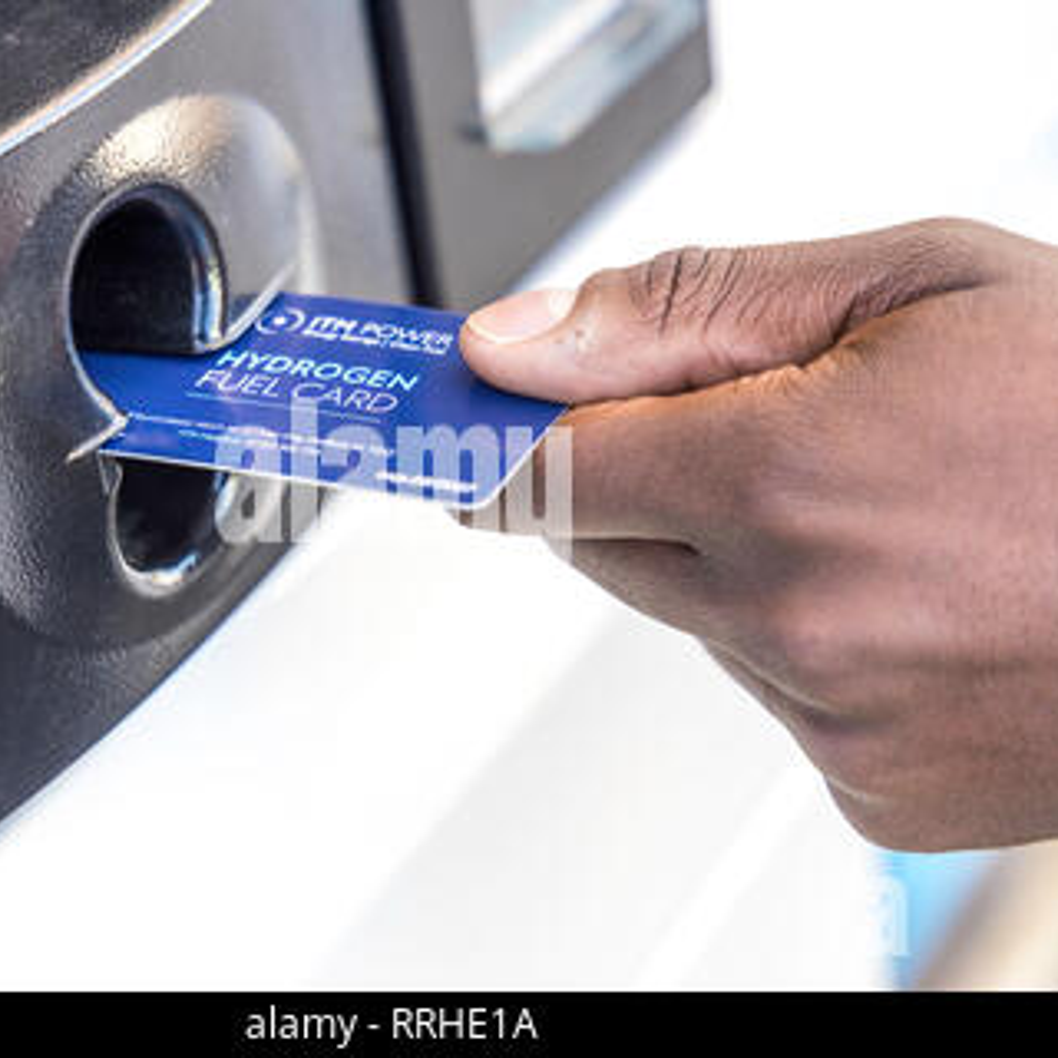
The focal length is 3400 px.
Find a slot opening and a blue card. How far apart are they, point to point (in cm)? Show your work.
Slot opening: pixel (153, 319), depth ≈ 46.0 cm
Blue card: pixel (328, 405), depth ≈ 43.5 cm
Gap across the image ≈ 2.7 cm
Depth gap = 46.0 - 43.5 = 2.5 cm
Straight-line distance = √(gap across the image² + depth gap²) = √(2.7² + 2.5²) = 3.7 cm
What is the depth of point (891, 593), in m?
0.431
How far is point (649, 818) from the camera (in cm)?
59.9
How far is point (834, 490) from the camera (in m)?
0.424
